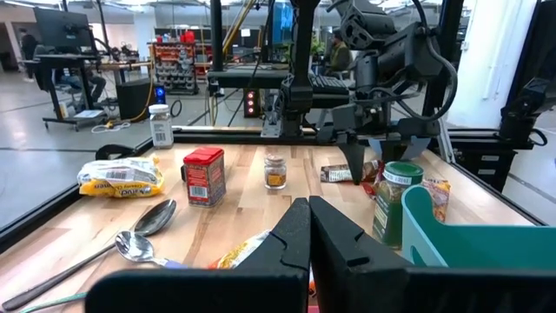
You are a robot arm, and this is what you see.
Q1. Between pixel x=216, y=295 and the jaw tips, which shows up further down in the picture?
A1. Pixel x=216, y=295

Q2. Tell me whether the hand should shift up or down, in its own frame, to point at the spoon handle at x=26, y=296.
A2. Down

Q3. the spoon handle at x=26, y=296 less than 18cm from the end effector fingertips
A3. No

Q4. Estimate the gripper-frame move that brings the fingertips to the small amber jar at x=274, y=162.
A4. Left by 2.2cm, down by 12.1cm, forward by 37.7cm

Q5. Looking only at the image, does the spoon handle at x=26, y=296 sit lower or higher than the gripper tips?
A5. Lower

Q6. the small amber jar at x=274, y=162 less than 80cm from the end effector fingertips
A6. Yes

